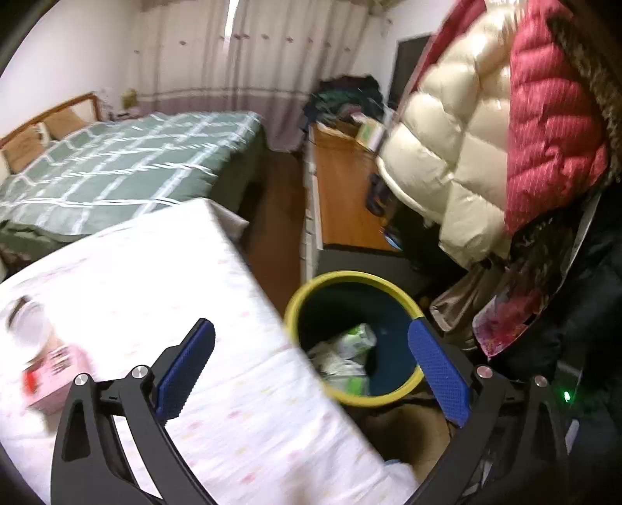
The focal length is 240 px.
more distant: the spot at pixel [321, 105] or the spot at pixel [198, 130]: the spot at pixel [321, 105]
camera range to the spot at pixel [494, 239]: 0.30m
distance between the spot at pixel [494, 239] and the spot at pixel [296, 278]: 1.16m
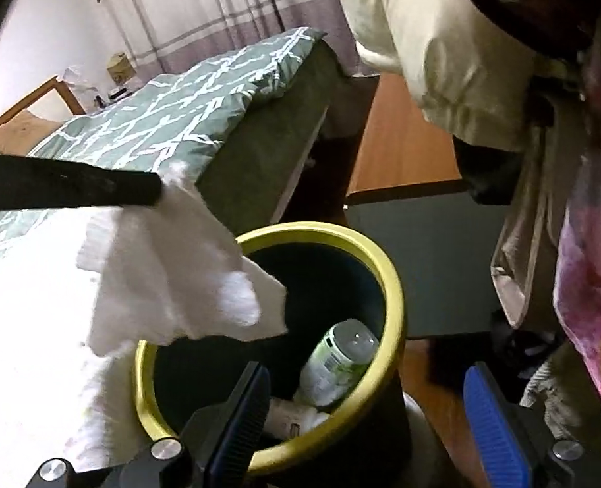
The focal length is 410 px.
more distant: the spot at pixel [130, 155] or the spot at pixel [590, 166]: the spot at pixel [130, 155]
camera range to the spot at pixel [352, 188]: 0.64m
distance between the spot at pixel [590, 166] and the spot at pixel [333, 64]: 2.09m
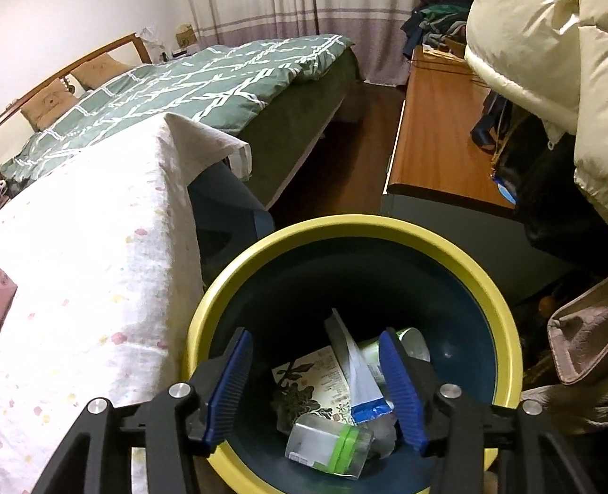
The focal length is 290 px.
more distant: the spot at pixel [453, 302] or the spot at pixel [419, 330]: the spot at pixel [419, 330]
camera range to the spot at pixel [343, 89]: 1.54m
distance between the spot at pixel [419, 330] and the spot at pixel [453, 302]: 0.07m
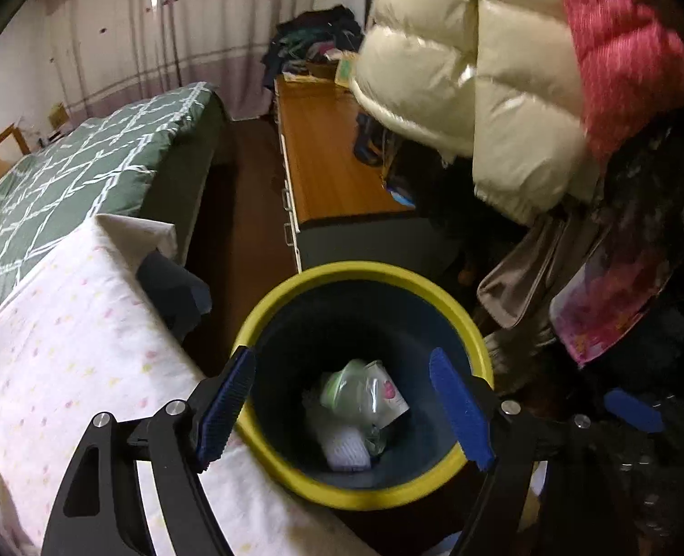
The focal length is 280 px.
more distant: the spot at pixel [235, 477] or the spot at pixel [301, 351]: the spot at pixel [301, 351]
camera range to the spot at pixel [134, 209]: 0.58m
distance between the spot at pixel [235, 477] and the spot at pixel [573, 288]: 0.33m
